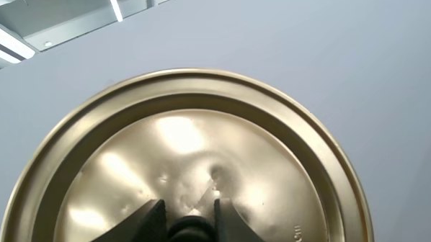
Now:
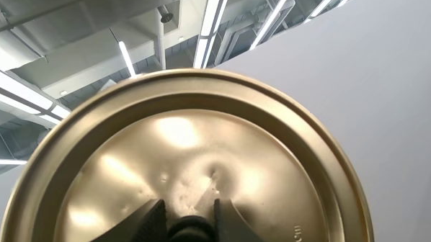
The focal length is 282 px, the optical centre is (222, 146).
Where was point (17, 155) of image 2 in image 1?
out of view
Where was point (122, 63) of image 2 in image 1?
[111, 16]
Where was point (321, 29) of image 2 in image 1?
out of view
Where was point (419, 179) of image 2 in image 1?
[422, 135]
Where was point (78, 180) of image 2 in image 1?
moved
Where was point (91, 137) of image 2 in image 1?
moved
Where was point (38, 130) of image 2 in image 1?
hidden
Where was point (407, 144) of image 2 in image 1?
[415, 96]
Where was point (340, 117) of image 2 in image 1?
[346, 60]
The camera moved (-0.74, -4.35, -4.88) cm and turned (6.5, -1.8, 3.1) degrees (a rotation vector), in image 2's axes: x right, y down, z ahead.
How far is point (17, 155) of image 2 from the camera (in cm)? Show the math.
In image 1: out of view, so can't triangulate
Depth by eye ≈ 316.4 cm
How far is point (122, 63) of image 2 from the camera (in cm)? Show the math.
In image 1: (111, 16)
Lens distortion: small
With the camera's turn undone = (111, 16) rotated by (-6.5, 1.8, -3.1) degrees = (120, 60)
Parallax in y = 60 - 63 = -3 px, too small to triangulate
Depth by eye ≈ 340.7 cm
